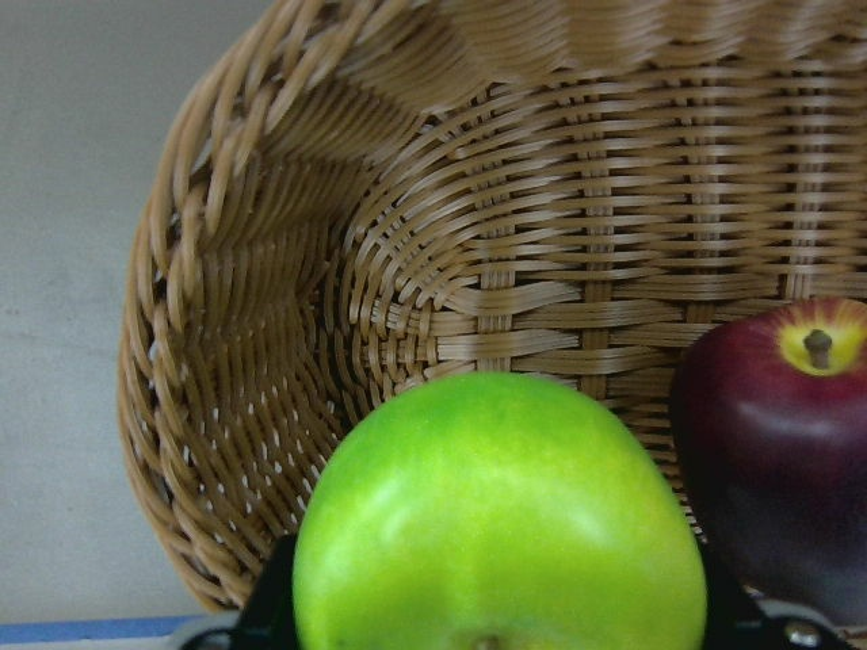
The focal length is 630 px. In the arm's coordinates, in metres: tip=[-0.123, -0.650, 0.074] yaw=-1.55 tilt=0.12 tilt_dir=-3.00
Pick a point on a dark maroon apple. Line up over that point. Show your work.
Dark maroon apple: pixel (768, 392)
Where the gripper would land: (467, 446)
Error right in the image ≈ 0.075 m
Error up in the image ≈ 0.037 m
Image right, in the arm's axes = (cos(yaw), sin(yaw)) = (cos(-1.55), sin(-1.55)) = (0.021, -1.000)
Image up, in the arm's axes = (-sin(yaw), cos(yaw)) = (1.000, 0.021)
Move = error right · image right + error up · image up = 0.075 · (0.021, -1.000) + 0.037 · (1.000, 0.021) = (0.039, -0.074) m
New position = tip + move = (-0.123, -0.650) + (0.039, -0.074) = (-0.084, -0.724) m
Distance to move = √(0.039² + (-0.074)²) = 0.084 m
Lined up before the move (within 0.02 m)? 0.084 ≥ 0.02, so no
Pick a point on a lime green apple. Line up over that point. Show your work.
Lime green apple: pixel (489, 513)
Where the gripper would land: (467, 446)
Error right in the image ≈ -0.002 m
Error up in the image ≈ 0.036 m (measured parallel to the ground, though from here the point appears below the landing spot)
Image right, in the arm's axes = (cos(yaw), sin(yaw)) = (cos(-1.55), sin(-1.55)) = (0.021, -1.000)
Image up, in the arm's axes = (-sin(yaw), cos(yaw)) = (1.000, 0.021)
Move = error right · image right + error up · image up = -0.002 · (0.021, -1.000) + 0.036 · (1.000, 0.021) = (0.036, 0.003) m
New position = tip + move = (-0.123, -0.650) + (0.036, 0.003) = (-0.087, -0.647) m
Distance to move = √(0.036² + 0.003²) = 0.036 m
Lined up before the move (within 0.02 m)? 0.036 ≥ 0.02, so no
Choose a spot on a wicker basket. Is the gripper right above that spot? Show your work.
Wicker basket: pixel (408, 192)
Where the gripper would land: (467, 446)
Error right in the image ≈ -0.017 m
Error up in the image ≈ 0.088 m
Image right, in the arm's axes = (cos(yaw), sin(yaw)) = (cos(-1.55), sin(-1.55)) = (0.021, -1.000)
Image up, in the arm's axes = (-sin(yaw), cos(yaw)) = (1.000, 0.021)
Move = error right · image right + error up · image up = -0.017 · (0.021, -1.000) + 0.088 · (1.000, 0.021) = (0.088, 0.019) m
New position = tip + move = (-0.123, -0.650) + (0.088, 0.019) = (-0.035, -0.631) m
Distance to move = √(0.088² + 0.019²) = 0.090 m
Lined up (within 0.02 m)? 0.090 ≥ 0.02, so no
